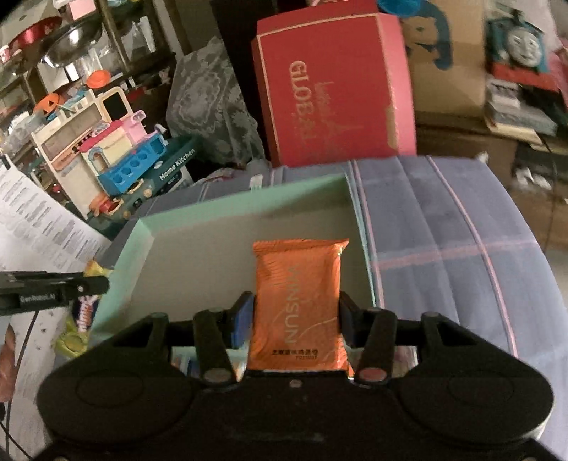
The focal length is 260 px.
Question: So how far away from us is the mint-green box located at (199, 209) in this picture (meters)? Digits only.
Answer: 0.42

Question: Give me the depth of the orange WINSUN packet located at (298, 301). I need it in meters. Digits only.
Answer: 0.13

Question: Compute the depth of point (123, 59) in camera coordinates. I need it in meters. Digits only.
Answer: 0.80

